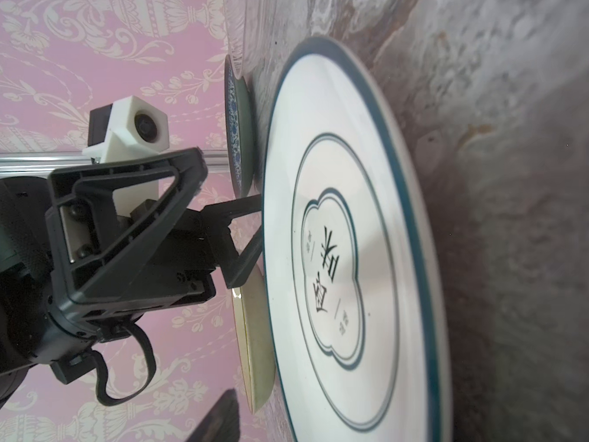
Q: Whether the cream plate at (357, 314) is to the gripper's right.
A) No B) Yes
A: B)
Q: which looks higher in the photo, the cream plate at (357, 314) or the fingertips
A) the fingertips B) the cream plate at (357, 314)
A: B)
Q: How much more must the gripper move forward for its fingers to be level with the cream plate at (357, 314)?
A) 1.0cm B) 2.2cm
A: B)
